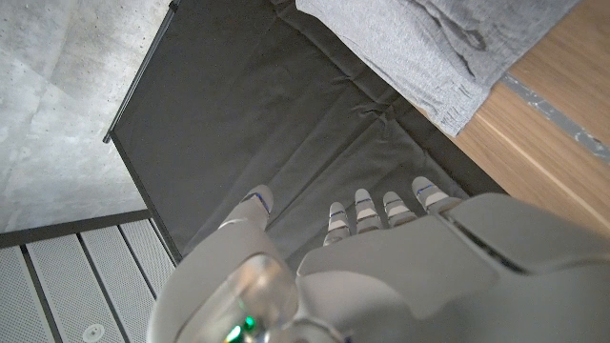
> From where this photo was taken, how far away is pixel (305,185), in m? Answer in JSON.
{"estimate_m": 0.548}
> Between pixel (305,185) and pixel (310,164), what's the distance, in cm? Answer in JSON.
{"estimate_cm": 5.1}
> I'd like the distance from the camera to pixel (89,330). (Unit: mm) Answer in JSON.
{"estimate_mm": 1014}
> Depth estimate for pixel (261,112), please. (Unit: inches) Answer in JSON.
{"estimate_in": 23.6}
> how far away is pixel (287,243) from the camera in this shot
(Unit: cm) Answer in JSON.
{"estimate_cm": 56.5}
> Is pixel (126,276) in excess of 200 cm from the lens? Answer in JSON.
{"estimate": false}
